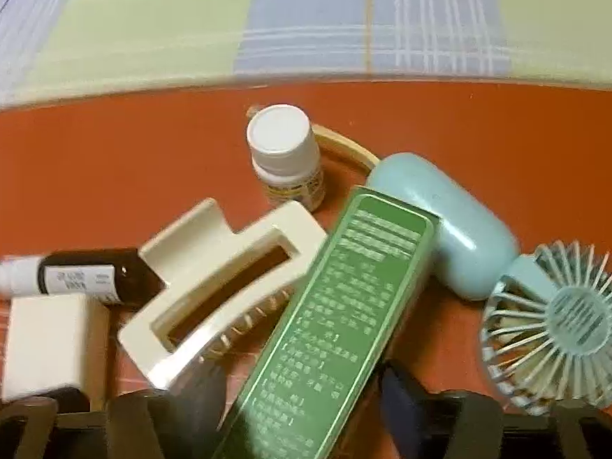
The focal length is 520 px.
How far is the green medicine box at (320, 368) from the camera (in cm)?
13.5
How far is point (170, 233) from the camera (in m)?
0.187
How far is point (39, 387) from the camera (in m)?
0.180
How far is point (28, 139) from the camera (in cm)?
27.3
